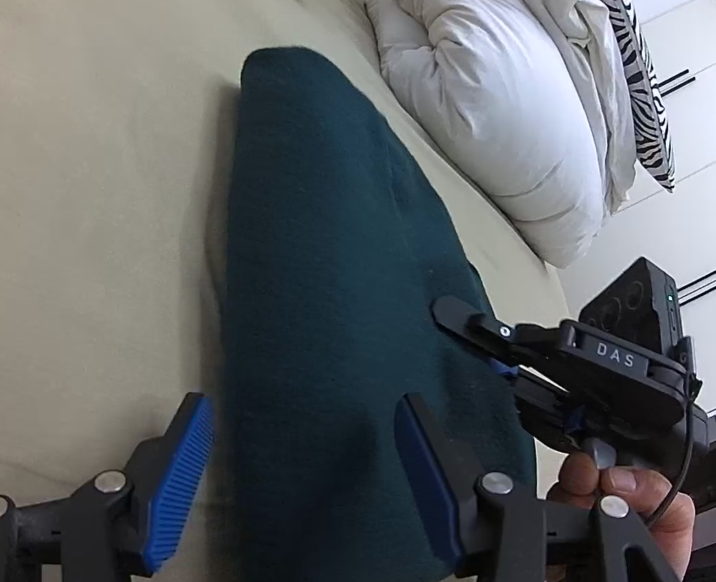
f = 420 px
the surface at [558, 218] distance to camera	689 millimetres
depth of the surface at [557, 305]	924 millimetres
3D dist the surface at [443, 488] to the surface at [557, 305]	962 millimetres
estimated 3D distance, the surface at [318, 356] to the surface at [558, 218]	682 millimetres
sensor-to-surface at [18, 181] distance	103 millimetres
camera depth of the surface at [198, 525]	117 millimetres
the surface at [443, 488] depth from viewpoint	79 millimetres
the surface at [318, 356] distance from viewpoint	140 millimetres
